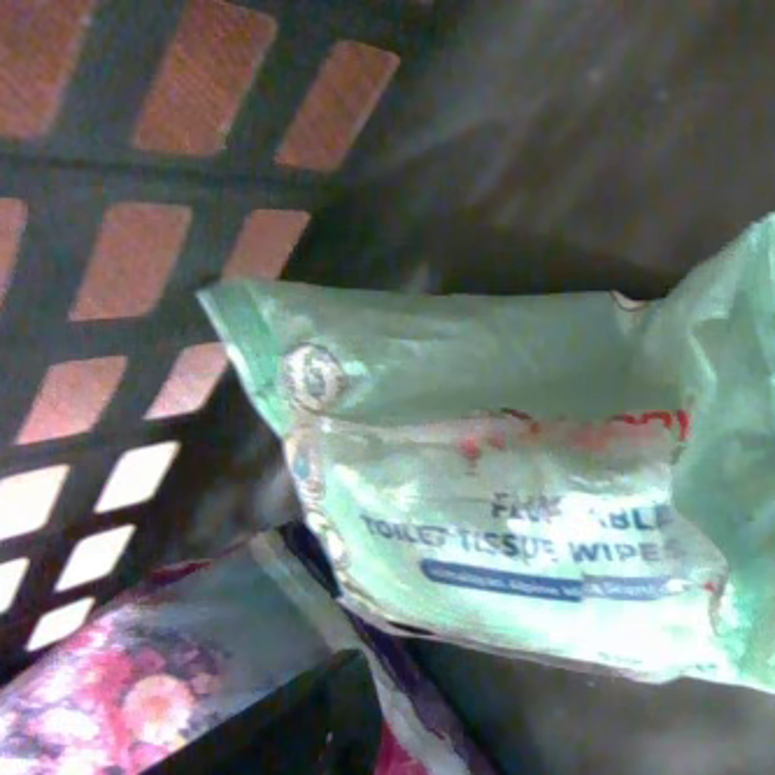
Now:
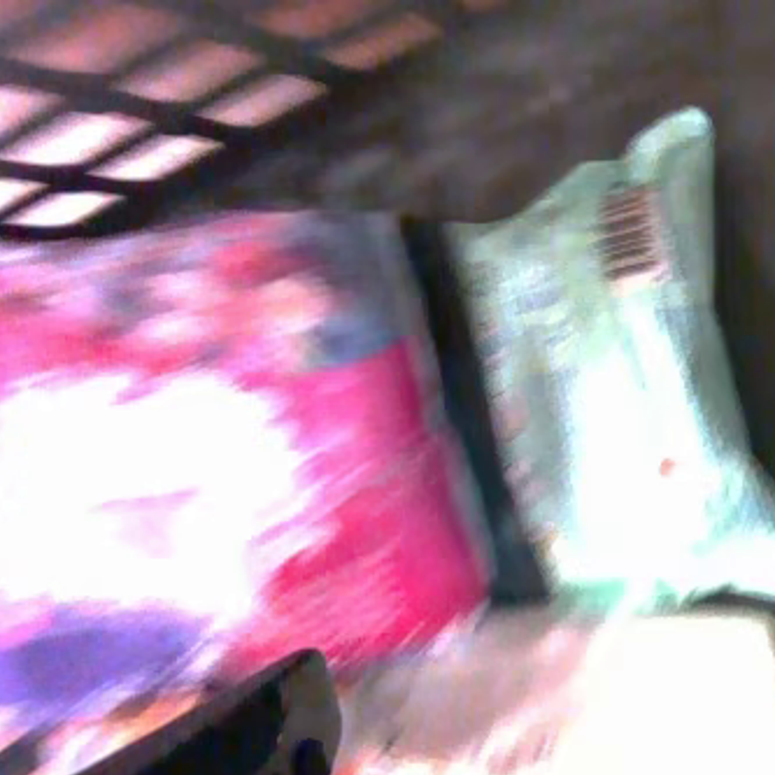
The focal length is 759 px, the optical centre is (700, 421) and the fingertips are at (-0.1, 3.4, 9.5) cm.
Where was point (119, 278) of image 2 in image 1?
[18, 727]
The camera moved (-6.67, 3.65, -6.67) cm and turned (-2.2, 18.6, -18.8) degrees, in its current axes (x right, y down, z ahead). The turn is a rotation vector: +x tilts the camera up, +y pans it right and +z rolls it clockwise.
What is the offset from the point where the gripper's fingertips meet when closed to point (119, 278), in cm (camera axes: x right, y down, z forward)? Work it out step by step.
In image 1: (18, 727)
Lens distortion: small
With the camera's turn undone = (18, 727) rotated by (2.2, -18.6, 18.8) degrees = (-740, 436)
Shift in x = -740 - 119 = -859 px
Pixels from centre = -740 - 700 = -1440 px
Depth = (focal length * move right - pixels from centre * move ahead) / shift = (759 * (-6.67) - (-1440) * (-6.67)) / (-859) = (-5062.53 - 9604.8) / (-859) = -14667.33 / (-859) = 17.1 cm
Right of the camera: about -13.3 cm
Down from the camera: about -3.3 cm
Offset = (right, down, depth) - fingertips = (-13.3, -3.3, 17.1) - (-0.1, 3.4, 9.5) = (-13.2, -6.7, 7.6) cm
Between the fingers? no
